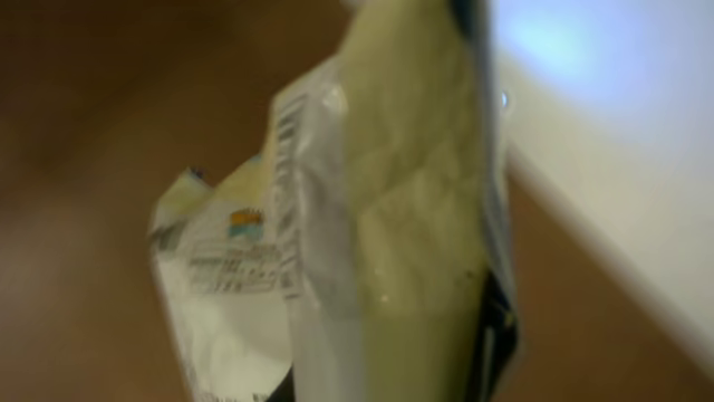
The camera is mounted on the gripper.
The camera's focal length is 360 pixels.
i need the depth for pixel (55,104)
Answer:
Maybe 0.388 m.
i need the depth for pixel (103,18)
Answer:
Maybe 0.424 m.
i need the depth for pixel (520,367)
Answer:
Maybe 0.418 m.
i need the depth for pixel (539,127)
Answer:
Maybe 0.411 m.
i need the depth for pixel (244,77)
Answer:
Maybe 0.441 m.
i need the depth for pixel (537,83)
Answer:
Maybe 0.374 m.
